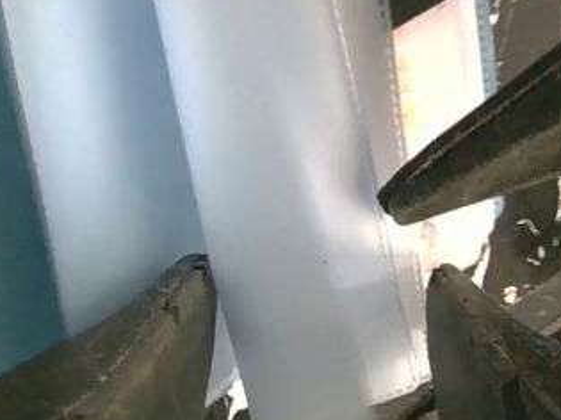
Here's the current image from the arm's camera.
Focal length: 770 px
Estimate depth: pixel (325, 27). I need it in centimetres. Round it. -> 11 cm
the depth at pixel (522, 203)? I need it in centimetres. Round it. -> 25 cm
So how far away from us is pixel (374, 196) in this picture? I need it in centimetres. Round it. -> 12 cm
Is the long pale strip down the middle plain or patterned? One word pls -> Plain
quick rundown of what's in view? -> Dark, worn gripper fingers around pale, translucent plastic sleeves, with a teal surface at the left edge and a bright, blurry item behind on the right.
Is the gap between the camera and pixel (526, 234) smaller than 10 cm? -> no
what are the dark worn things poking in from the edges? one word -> Fingers
